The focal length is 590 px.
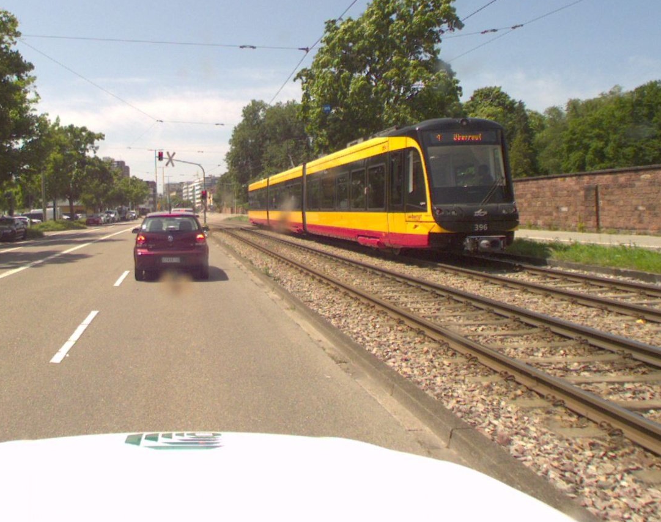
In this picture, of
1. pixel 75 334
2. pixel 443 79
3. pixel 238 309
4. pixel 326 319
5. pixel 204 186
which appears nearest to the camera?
pixel 75 334

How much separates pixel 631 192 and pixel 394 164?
962cm

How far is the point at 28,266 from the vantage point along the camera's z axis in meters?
15.1

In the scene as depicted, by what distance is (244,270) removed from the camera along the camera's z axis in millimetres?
14537

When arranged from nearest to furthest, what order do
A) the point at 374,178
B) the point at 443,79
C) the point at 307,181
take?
1. the point at 374,178
2. the point at 307,181
3. the point at 443,79

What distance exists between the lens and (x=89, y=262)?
16.2 m

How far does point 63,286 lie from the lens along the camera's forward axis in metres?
10.8

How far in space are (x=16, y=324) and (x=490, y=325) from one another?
20.2ft

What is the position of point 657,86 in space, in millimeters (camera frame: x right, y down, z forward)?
(40108, -22897, 90092)

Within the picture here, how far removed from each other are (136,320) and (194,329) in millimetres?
1050

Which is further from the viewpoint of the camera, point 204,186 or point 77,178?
point 77,178

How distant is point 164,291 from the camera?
1037cm

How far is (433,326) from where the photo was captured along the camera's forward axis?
7.61m

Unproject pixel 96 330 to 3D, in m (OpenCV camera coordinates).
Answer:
(-2.94, 0.88, 7.03)

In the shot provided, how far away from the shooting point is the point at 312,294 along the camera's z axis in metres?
10.5

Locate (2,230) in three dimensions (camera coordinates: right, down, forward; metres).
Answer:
(-18.87, -1.55, 30.63)

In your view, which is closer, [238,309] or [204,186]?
[238,309]

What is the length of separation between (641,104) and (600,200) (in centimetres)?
7637

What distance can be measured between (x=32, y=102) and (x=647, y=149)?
3125 inches

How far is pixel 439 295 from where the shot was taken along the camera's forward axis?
438 inches

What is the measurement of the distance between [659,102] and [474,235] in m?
82.7

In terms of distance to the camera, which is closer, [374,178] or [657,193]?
[374,178]

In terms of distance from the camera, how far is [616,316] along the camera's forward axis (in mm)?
9128
